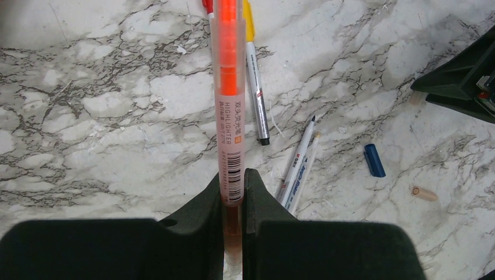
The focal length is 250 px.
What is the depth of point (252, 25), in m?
0.250
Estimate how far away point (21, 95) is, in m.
0.211
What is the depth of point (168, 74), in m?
0.238
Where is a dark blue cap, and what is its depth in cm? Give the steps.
Position in the image: (375, 166)
Edges: (367, 145), (379, 177)
Size in pixels = √((379 - 367)² + (177 - 145)²) = 34 px
Actual size ≈ 4.1 cm
Distance = focal length × actual size / size in pixels = 250 × 4.1 / 34 = 30.1 cm
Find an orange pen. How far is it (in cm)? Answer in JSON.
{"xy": [227, 21], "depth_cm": 6.7}
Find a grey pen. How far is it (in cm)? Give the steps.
Position in the image: (255, 79)
Edges: (248, 41), (265, 145)
Size in pixels = √((265 - 248)² + (145 - 41)²) = 105 px
Actual size ≈ 10.3 cm
Distance = focal length × actual size / size in pixels = 250 × 10.3 / 105 = 24.5 cm
